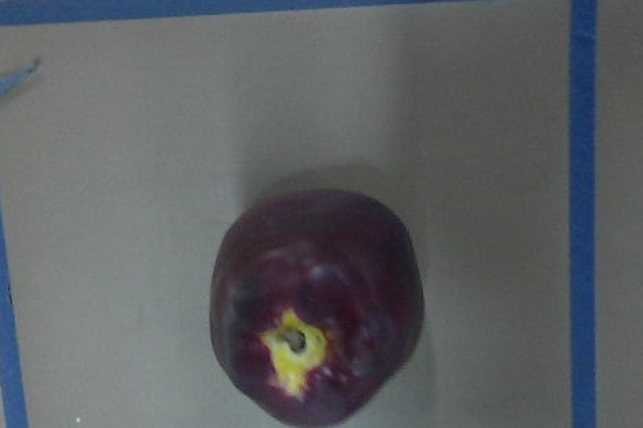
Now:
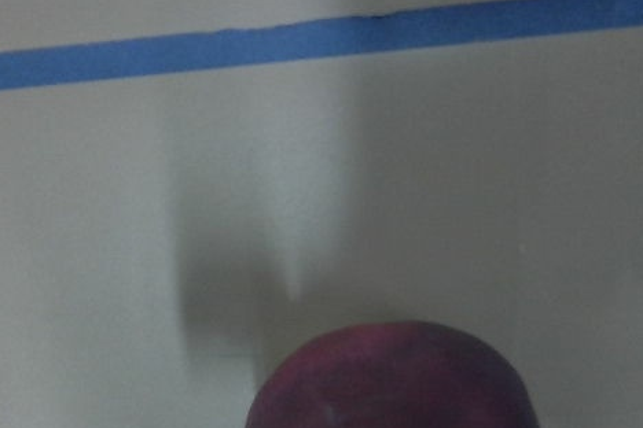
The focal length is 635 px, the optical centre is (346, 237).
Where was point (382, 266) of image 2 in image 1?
[327, 160]
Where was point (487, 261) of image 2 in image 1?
[399, 159]
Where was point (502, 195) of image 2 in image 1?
[411, 112]
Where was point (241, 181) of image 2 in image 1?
[230, 95]
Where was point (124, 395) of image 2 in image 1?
[139, 248]
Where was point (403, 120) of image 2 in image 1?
[344, 56]
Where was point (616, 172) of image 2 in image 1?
[489, 99]
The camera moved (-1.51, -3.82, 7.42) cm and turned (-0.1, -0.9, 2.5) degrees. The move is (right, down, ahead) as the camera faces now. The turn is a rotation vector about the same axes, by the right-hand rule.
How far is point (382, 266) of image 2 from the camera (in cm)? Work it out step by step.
Match in image 1: (327, 160)
Lens distortion: small
Without the rotation = (327, 160) rotated by (0.1, 0.9, -2.5) degrees = (334, 160)
Parallax in y = 160 − 266 = -106 px
Pixels from centre = 160 − 237 = -77 px
Depth = (focal length × move down − pixels from centre × move ahead) / parallax = (635 × (-3.82) − (-77) × 7.42) / (-106) = (-2425.7 − (-571.34)) / (-106) = -1854.36 / (-106) = 17.5 cm
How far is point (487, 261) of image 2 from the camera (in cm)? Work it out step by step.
Match in image 1: (399, 159)
Lens distortion: small
Without the rotation = (399, 159) rotated by (0.1, 0.9, -2.5) degrees = (406, 155)
Parallax in y = 155 − 261 = -106 px
Pixels from centre = 155 − 237 = -82 px
Depth = (focal length × move down − pixels from centre × move ahead) / parallax = (635 × (-3.82) − (-82) × 7.42) / (-106) = (-2425.7 − (-608.44)) / (-106) = -1817.26 / (-106) = 17.1 cm
